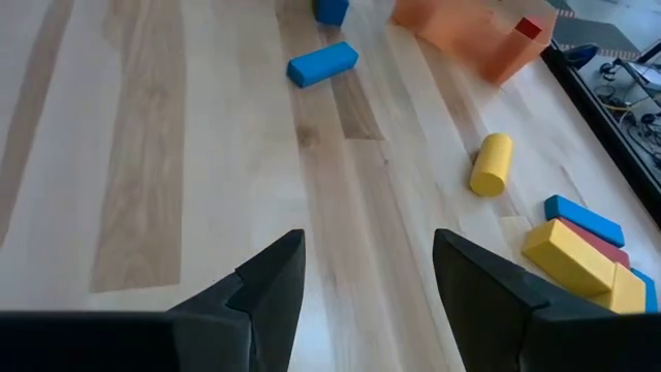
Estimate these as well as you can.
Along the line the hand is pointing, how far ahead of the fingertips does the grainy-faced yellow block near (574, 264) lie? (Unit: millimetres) 134 millimetres.
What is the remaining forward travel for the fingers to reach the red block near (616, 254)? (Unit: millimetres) 170 millimetres.
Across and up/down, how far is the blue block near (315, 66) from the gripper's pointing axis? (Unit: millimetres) 30 millimetres to the left, then 52 millimetres up.
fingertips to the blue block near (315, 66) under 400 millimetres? Yes.
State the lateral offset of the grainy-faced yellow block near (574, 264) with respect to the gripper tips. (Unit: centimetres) 18.3 centimetres to the right.
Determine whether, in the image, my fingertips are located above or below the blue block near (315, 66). Below.
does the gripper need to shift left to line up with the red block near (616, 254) No.
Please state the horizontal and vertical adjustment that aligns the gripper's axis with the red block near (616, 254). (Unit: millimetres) 249 millimetres to the right, then 110 millimetres down.
